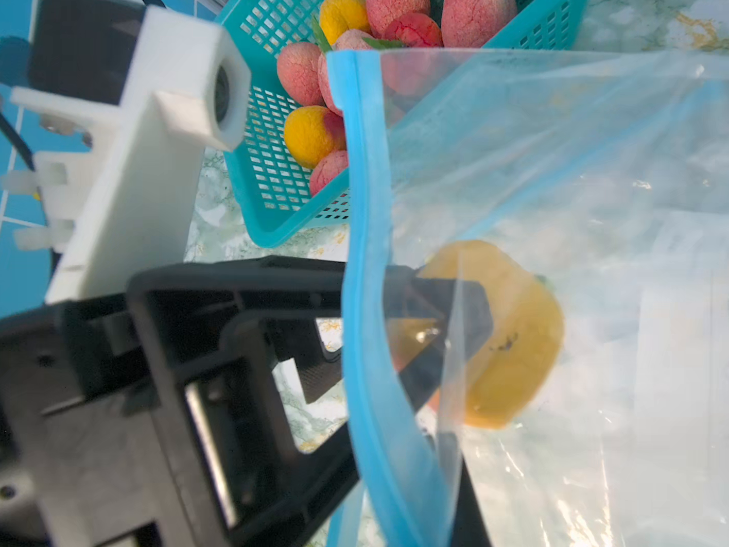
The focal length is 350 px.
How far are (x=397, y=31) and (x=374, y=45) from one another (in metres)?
0.024

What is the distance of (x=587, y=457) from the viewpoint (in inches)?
9.33

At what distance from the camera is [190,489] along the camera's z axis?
8.0 centimetres

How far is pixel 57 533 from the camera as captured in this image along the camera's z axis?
8.4 centimetres

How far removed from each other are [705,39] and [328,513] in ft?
1.183

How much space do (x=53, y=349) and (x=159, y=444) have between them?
0.027 metres

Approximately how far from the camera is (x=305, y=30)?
418 millimetres

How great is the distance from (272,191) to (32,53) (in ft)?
0.838

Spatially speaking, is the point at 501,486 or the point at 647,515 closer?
the point at 647,515

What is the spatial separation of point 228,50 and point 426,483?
131mm

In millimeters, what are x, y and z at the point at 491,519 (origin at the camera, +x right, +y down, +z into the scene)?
(106, 187, 275)

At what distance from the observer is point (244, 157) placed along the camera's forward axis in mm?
365

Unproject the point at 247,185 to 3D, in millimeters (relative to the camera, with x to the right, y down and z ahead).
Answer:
(-106, -79, 349)

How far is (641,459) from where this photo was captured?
0.217m

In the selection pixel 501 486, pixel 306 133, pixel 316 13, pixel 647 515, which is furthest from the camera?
pixel 316 13

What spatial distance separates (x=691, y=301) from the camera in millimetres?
204

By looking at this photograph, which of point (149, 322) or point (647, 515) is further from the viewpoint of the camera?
point (647, 515)

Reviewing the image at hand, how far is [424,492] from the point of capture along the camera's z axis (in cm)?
7.3

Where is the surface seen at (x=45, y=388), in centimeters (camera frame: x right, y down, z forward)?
(-6.1, 2.1, 8.1)

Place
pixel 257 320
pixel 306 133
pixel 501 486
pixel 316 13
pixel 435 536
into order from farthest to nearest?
pixel 316 13 > pixel 306 133 > pixel 501 486 > pixel 257 320 > pixel 435 536

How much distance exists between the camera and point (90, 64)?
110 millimetres

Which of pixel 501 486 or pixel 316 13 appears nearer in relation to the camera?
pixel 501 486
